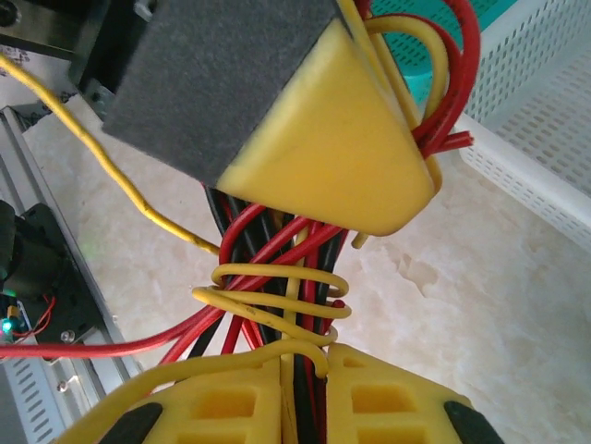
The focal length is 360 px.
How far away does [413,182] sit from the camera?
0.07 meters

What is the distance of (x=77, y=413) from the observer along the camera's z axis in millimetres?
366

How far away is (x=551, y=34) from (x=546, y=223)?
0.632ft

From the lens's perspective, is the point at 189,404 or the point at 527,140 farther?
the point at 527,140

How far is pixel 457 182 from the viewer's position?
1.236 feet

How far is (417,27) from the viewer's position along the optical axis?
0.246 feet

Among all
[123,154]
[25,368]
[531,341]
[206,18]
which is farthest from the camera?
[123,154]

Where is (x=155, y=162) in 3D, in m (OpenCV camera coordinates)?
(-0.180, -0.081, 0.465)

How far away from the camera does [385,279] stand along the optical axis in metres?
0.35

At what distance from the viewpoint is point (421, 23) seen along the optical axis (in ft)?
0.24

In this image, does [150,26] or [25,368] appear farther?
[25,368]

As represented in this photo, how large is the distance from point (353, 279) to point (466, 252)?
0.11 m

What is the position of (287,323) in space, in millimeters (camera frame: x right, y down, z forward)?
(-2, 22, 83)

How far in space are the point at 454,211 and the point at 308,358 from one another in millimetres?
326

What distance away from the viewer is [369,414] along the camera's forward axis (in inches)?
2.39

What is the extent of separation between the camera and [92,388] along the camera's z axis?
1.220 feet

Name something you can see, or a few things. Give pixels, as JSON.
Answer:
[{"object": "strands", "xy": [277, 297]}]

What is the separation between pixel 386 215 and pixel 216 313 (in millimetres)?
48
